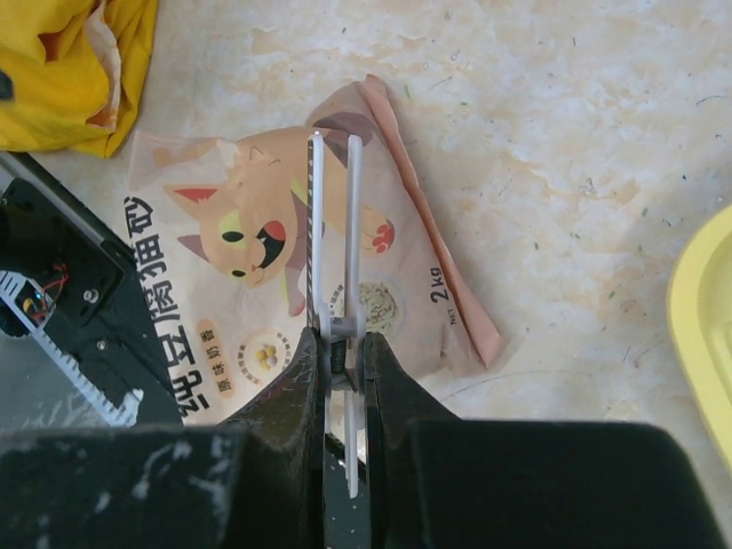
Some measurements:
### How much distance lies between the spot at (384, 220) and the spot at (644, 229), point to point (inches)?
7.2 in

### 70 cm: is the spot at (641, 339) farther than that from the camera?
no

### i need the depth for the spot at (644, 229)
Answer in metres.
0.310 m

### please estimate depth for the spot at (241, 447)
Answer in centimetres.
3.2 cm

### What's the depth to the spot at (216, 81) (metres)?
0.443 m

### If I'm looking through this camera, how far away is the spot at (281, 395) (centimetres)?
9.0 cm

